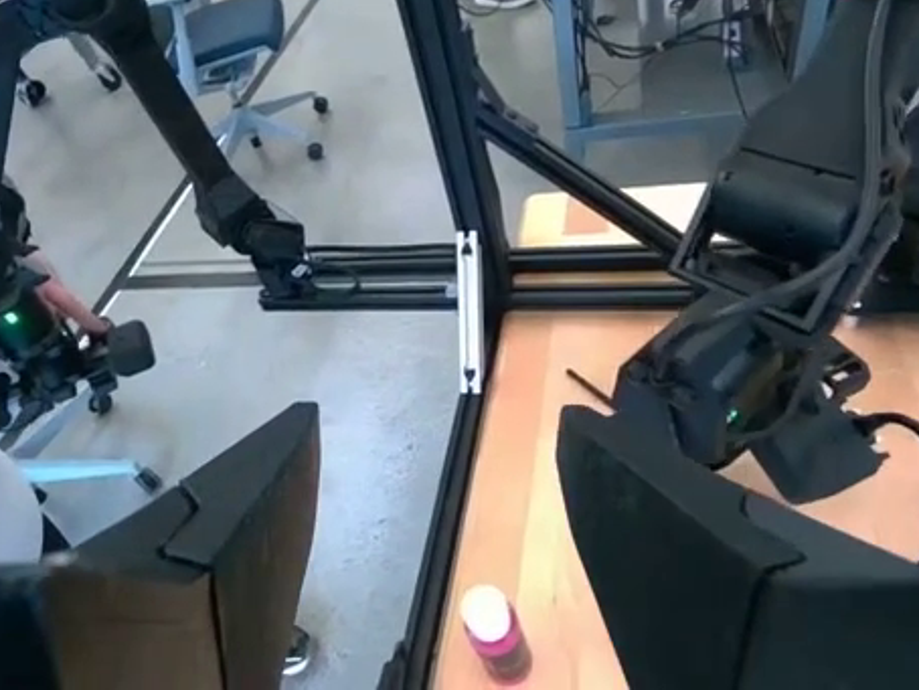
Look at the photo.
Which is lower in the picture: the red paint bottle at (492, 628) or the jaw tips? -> The red paint bottle at (492, 628)
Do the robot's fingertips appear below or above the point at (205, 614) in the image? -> Above
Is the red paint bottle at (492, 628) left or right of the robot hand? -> Right
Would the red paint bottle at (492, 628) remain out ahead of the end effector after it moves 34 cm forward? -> No
